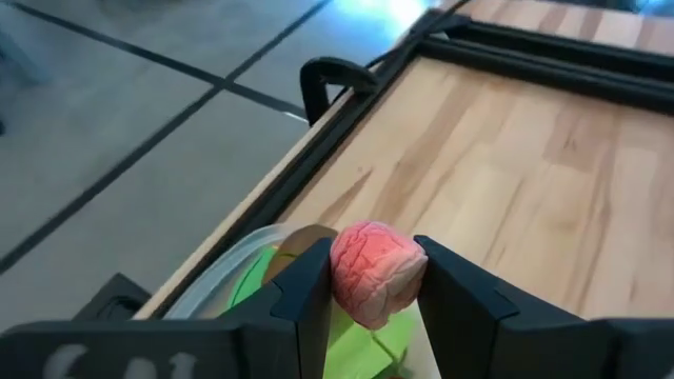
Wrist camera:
the small pink wrinkled toy fruit at pixel (376, 271) depth from viewpoint (mm):
84
the spot at (147, 210) depth from viewpoint (mm):
1418
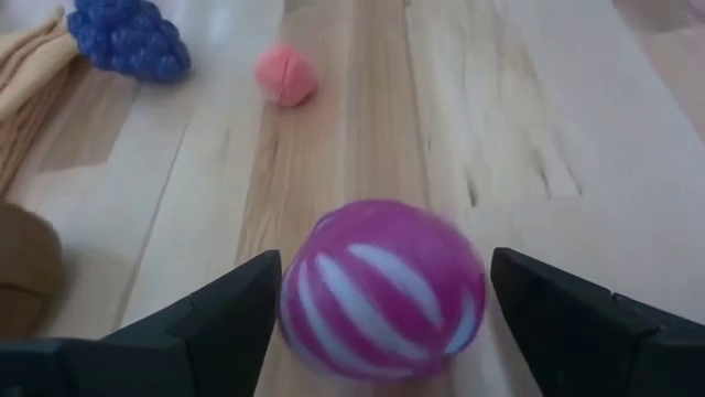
the spot at (571, 72) depth from viewpoint (mm):
156
the ball at pixel (382, 288) depth from viewpoint (mm):
81
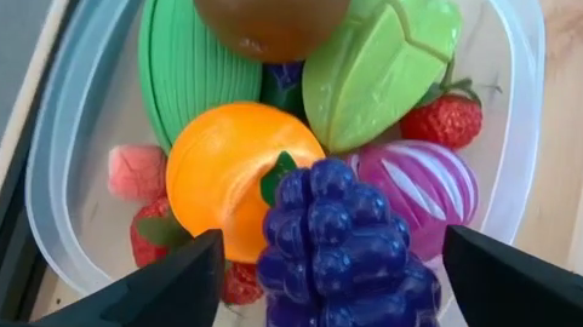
the tupperware at pixel (510, 161) depth from viewpoint (mm):
133
the spot at (158, 256) depth from viewpoint (mm):
139
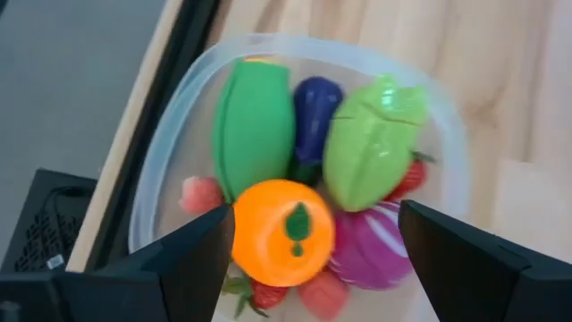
the spot at (525, 157) depth from viewpoint (mm):
194
the tupperware at pixel (179, 125) depth from viewpoint (mm):
188
